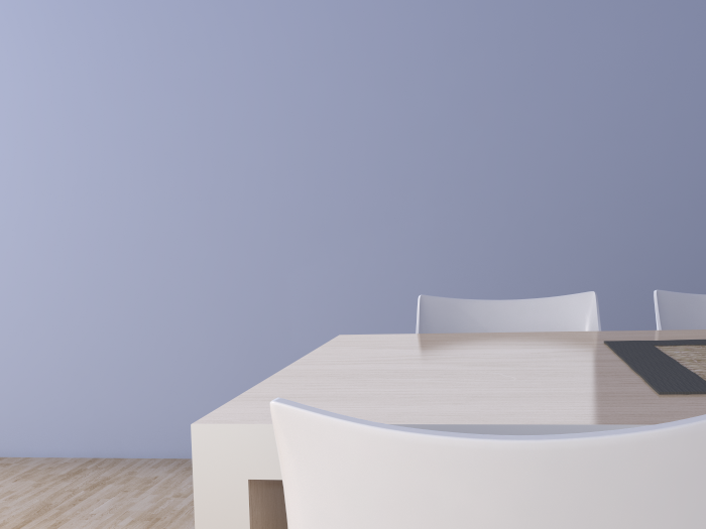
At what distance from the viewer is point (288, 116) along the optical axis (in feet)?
12.5

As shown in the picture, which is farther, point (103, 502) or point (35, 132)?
point (35, 132)

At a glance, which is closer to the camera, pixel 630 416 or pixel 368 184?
pixel 630 416

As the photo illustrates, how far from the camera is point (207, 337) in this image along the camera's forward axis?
3.89 meters

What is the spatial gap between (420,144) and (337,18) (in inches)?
24.9

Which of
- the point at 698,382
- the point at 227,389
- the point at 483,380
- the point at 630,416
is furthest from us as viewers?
the point at 227,389

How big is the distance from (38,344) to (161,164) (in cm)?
99

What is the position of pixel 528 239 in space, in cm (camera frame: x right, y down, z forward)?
(72, -10, 366)

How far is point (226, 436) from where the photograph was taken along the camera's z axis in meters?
1.07

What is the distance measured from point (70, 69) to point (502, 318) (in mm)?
2544

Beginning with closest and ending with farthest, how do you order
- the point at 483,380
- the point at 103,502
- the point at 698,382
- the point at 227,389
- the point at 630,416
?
the point at 630,416 < the point at 698,382 < the point at 483,380 < the point at 103,502 < the point at 227,389

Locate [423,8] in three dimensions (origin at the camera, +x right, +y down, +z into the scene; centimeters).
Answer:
(29, -105, 370)

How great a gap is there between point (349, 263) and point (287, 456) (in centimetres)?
298

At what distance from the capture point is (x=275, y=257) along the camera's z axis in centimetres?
383

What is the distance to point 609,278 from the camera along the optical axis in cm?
361

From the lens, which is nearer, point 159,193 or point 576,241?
point 576,241

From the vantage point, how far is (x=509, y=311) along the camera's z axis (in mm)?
2278

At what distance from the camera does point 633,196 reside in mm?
3586

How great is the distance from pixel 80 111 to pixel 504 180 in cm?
187

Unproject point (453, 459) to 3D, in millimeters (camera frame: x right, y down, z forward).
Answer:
(82, 159, 723)

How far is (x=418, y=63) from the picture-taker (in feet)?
12.2

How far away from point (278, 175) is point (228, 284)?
1.70 ft

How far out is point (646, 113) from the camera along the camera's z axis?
3570 millimetres
